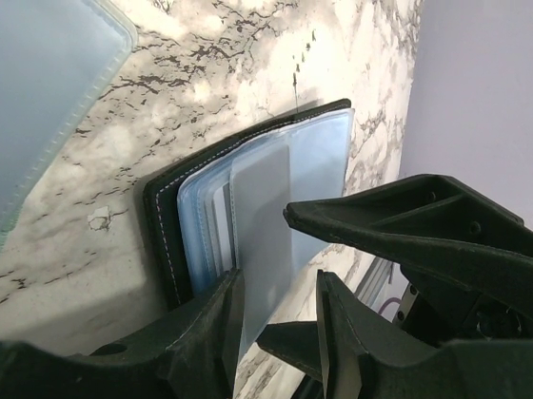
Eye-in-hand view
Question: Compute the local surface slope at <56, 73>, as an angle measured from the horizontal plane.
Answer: 29 deg.

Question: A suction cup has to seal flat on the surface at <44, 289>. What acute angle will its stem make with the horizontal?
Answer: 90 deg.

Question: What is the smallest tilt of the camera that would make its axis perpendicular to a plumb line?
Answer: 27 deg.

